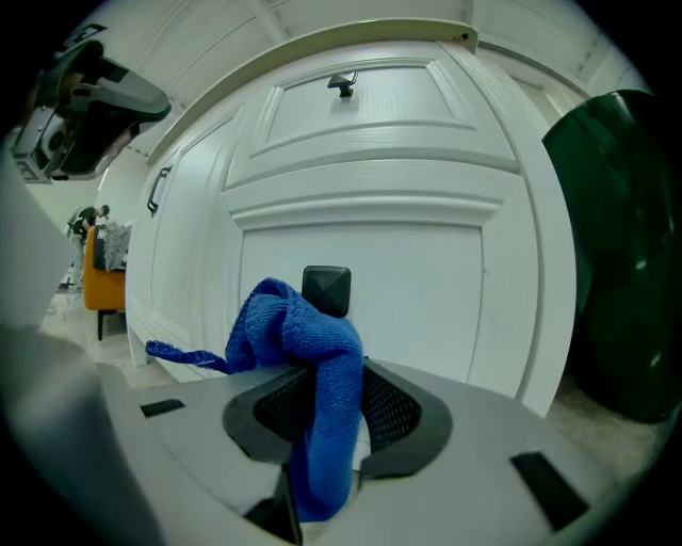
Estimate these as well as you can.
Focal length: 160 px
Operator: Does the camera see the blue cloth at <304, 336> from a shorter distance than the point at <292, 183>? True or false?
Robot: True
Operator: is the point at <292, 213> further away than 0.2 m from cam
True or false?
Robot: False
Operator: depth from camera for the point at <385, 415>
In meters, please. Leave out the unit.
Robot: 0.066
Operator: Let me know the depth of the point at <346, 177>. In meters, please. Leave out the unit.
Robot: 0.106
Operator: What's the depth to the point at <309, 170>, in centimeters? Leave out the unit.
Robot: 11.5
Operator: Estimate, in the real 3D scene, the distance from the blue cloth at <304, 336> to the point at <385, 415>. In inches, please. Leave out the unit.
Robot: 2.3
